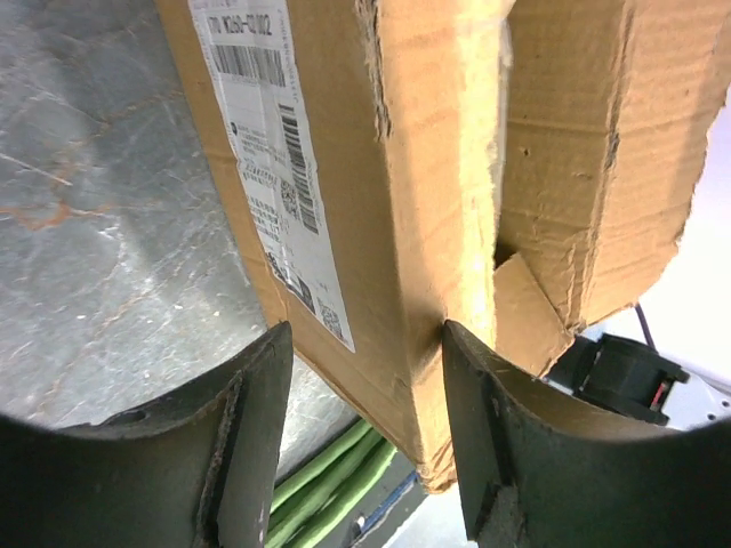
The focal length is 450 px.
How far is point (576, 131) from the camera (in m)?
0.180
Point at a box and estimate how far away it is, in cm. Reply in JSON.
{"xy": [363, 142], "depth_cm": 10.5}
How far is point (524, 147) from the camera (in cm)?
20.2
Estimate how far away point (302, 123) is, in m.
0.122
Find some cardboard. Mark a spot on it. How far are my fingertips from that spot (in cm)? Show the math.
Where the fingertips would meet: at (365, 333), depth ≈ 14.9 cm
Cardboard: at (620, 80), depth ≈ 16.1 cm
Ahead = object depth - fingertip depth = 16.1 - 14.9 = 1.2 cm
Right of the fingertips ≈ 9.3 cm
Down from the fingertips ≈ -9.0 cm
Total distance = √(ahead² + right² + down²) = √(1.2² + 9.3² + (-9.0)²) = 13.0 cm
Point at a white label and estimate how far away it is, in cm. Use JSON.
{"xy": [244, 34], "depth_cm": 12.6}
